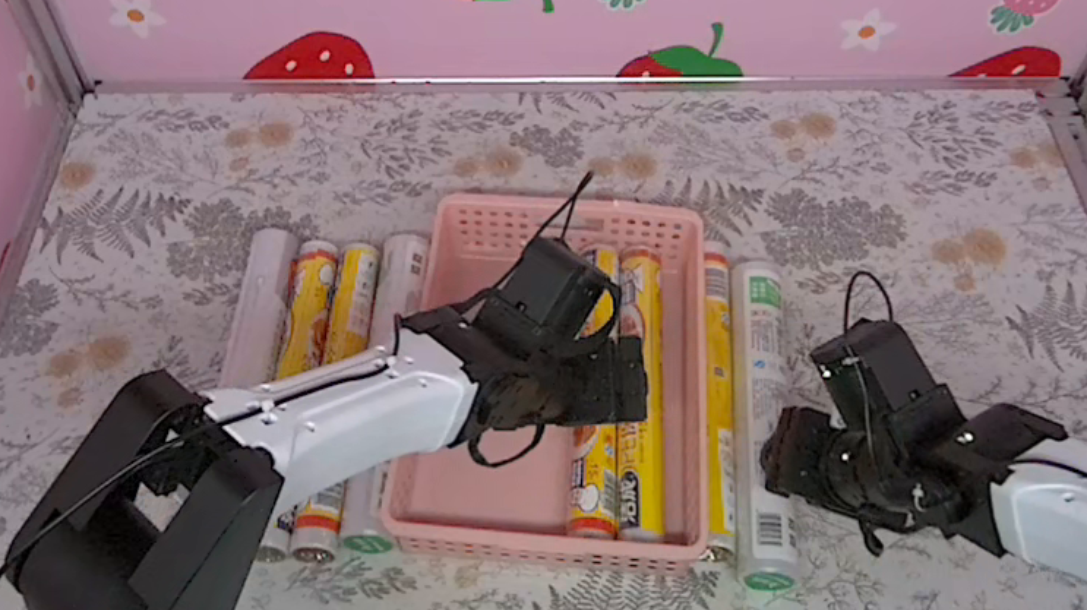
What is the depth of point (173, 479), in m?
0.527
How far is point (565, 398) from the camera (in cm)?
79.5
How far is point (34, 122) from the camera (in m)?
1.213
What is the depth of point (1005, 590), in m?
0.874
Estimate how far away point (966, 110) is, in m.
1.222
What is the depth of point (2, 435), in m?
0.963
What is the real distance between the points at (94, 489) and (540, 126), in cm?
77.0
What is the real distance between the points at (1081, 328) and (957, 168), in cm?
21.4
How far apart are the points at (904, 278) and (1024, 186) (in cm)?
19.7
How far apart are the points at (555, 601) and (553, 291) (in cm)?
30.6
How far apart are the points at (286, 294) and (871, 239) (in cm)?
59.1
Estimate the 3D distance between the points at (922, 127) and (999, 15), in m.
0.156
